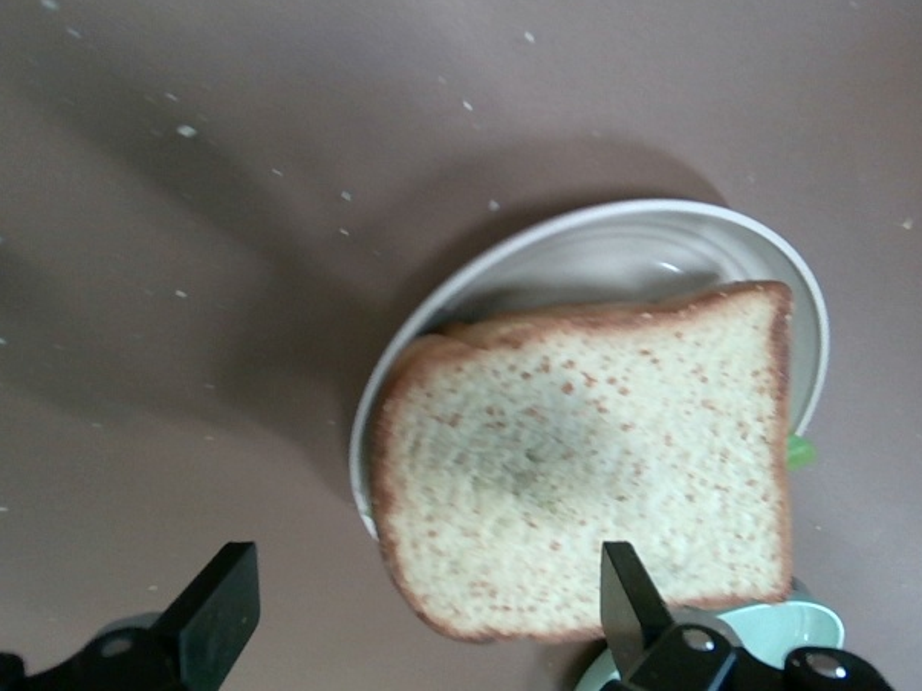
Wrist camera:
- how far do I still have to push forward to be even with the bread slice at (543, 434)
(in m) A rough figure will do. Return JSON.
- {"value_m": 0.05}
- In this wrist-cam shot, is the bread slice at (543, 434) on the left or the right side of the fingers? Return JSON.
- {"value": "right"}
